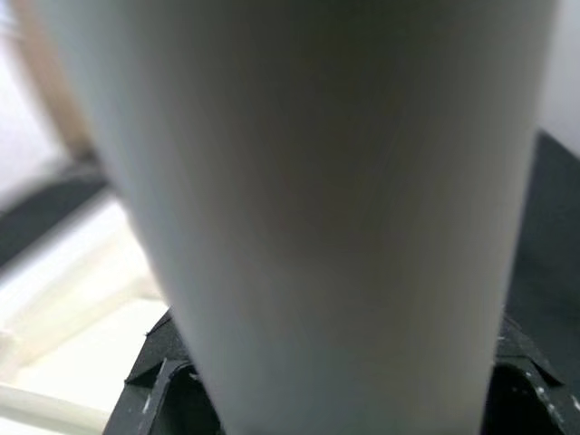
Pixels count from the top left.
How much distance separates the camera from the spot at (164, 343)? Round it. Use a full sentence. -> The spot at (164, 343) appears at a camera distance of 7 centimeters.
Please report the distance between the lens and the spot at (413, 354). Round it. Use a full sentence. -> The spot at (413, 354) sits 6 centimeters from the camera.
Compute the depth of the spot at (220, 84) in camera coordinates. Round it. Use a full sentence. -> From the lens, the spot at (220, 84) is about 4 centimeters away.
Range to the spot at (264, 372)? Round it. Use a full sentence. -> The depth of the spot at (264, 372) is 6 centimeters.
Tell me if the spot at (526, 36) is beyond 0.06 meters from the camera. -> no
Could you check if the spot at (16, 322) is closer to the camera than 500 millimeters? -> yes
